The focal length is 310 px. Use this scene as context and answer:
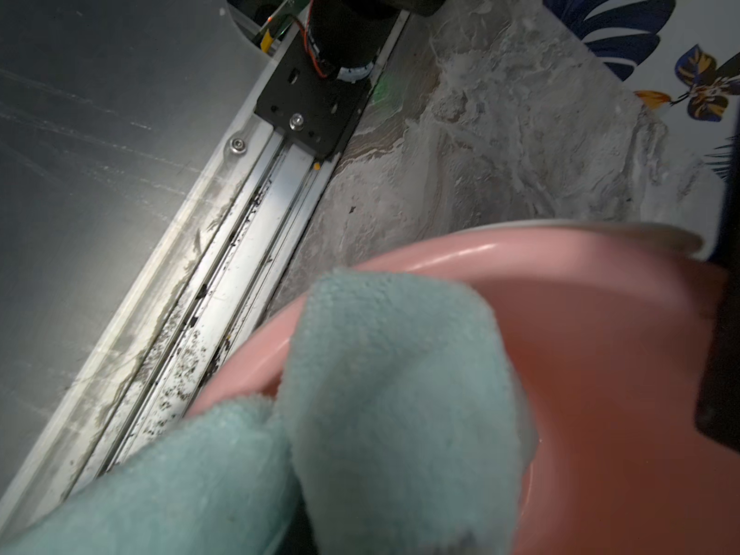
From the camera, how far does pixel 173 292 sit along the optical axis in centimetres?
22.1

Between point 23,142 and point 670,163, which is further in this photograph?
point 670,163

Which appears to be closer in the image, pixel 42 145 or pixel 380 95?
pixel 42 145

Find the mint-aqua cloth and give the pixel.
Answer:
(394, 385)

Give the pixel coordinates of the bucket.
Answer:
(612,385)

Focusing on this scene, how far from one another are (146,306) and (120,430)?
8.0cm

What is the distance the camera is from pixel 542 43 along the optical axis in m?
0.429

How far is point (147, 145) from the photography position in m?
0.221

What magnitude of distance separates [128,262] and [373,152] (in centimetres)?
22.2

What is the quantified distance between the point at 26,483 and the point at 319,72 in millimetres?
345

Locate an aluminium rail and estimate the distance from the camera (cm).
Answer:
[250,216], 24.9 cm

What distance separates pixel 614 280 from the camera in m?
0.085

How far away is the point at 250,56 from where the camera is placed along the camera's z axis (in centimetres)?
25.7

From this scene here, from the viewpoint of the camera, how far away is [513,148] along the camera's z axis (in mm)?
377

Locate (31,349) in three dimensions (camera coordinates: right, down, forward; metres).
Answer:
(-0.217, 0.044, 0.182)

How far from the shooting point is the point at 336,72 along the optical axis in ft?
0.896

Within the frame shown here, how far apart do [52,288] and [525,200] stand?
435 millimetres

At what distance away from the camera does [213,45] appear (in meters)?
0.247

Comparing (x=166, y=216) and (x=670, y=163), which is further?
(x=670, y=163)

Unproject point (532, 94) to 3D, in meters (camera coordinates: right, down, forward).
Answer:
(0.204, -0.218, 0.408)
